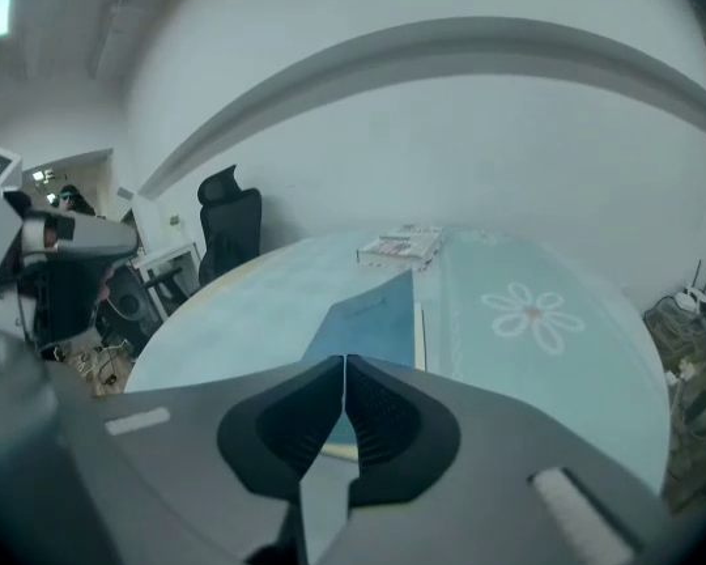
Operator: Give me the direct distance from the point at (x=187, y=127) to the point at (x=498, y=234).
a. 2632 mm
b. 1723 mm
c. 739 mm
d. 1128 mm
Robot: b
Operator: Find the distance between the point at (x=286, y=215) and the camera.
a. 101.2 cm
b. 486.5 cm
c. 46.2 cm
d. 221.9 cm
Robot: a
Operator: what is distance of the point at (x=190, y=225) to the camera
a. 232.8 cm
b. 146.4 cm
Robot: b
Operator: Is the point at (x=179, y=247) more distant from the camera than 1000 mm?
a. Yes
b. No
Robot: a
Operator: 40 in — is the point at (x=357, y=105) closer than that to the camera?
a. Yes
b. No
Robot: a
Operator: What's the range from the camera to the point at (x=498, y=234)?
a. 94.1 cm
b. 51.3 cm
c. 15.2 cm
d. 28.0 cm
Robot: b
